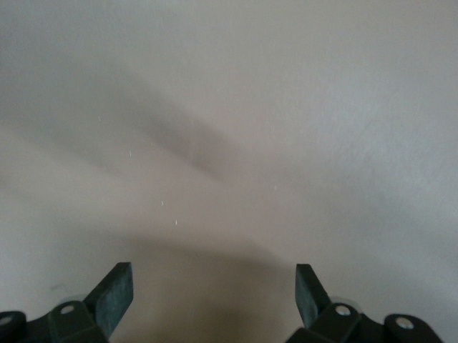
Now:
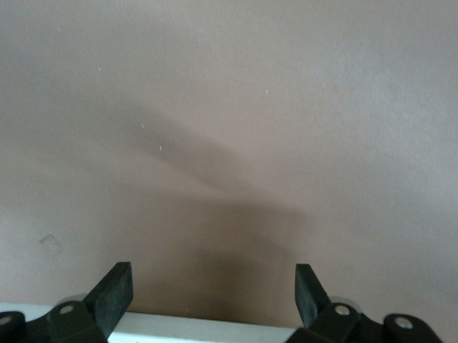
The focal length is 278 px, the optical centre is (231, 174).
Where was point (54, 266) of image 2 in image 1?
hidden
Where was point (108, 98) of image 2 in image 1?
[134, 179]
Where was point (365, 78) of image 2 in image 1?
[358, 187]
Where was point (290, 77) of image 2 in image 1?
[295, 180]
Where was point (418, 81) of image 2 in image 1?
[400, 194]
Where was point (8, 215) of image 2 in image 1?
[25, 265]
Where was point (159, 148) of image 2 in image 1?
[175, 224]
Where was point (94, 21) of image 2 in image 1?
[132, 118]
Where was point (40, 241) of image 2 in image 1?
[51, 290]
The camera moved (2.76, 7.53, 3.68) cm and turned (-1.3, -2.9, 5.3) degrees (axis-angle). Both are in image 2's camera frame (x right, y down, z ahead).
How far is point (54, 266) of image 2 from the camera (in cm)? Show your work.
Match in image 1: hidden, so can't triangulate
Depth ≈ 31.8 cm
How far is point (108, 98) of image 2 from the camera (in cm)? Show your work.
Match in image 1: (134, 179)
Lens distortion: small
Corrected for the turn = (134, 179) rotated by (1.3, 2.9, -5.3) degrees = (150, 181)
Parallax in y = 181 - 98 = 83 px
Pixels from centre = 181 - 174 = 7 px
Depth = (focal length * move down - pixels from centre * move ahead) / parallax = (278 * 7.53 - 7 * 3.68) / 83 = (2093.34 - 25.76) / 83 = 2067.58 / 83 = 24.9 cm
